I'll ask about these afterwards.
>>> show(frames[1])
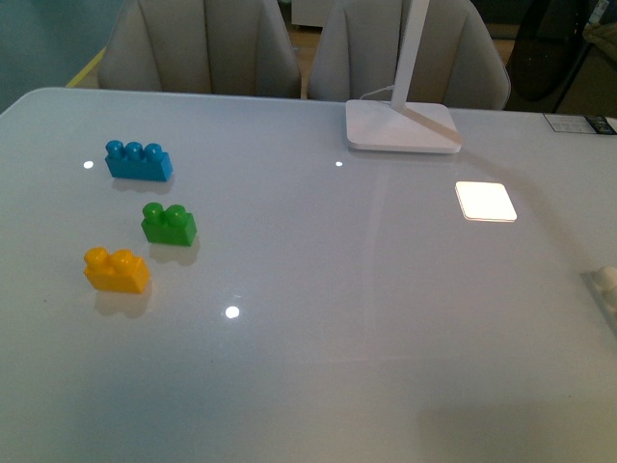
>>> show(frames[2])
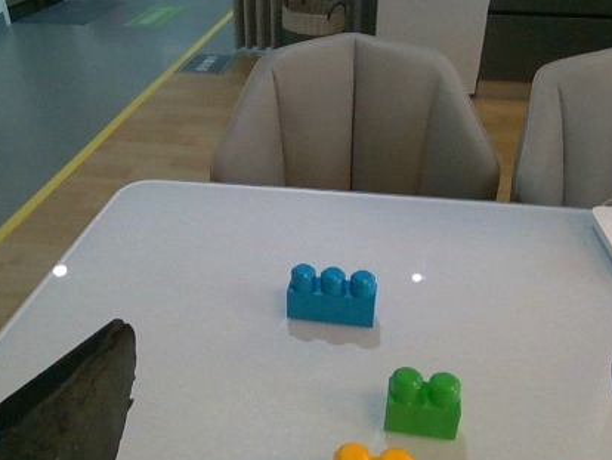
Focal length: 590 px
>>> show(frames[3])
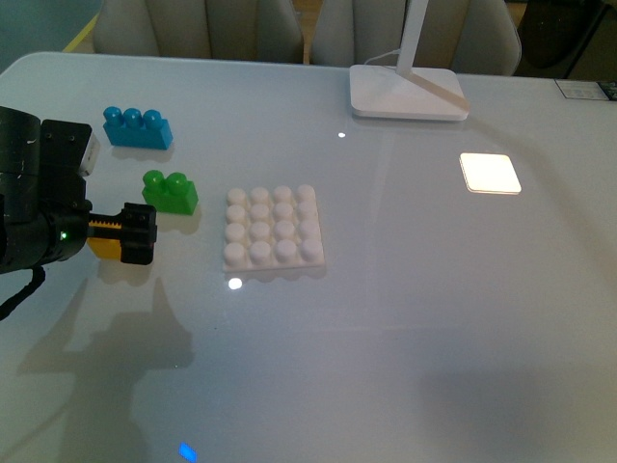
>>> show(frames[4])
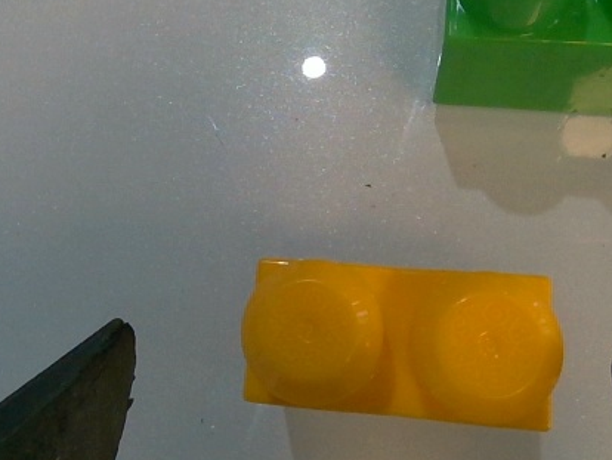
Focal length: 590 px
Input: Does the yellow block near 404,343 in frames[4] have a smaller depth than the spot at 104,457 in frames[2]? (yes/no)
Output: No.
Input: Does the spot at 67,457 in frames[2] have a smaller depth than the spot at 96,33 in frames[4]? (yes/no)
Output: Yes.
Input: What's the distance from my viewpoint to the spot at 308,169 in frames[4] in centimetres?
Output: 17.8 cm.
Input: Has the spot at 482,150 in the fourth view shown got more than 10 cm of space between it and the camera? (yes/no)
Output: Yes.
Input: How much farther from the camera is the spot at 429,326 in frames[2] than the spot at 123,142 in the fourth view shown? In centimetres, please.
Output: 45.8 cm.
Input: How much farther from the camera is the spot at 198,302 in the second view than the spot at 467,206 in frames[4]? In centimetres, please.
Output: 51.4 cm.
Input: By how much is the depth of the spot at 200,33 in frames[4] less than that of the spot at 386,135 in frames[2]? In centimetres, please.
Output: 77.2 cm.
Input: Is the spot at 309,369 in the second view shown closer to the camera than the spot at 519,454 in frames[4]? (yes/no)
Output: No.
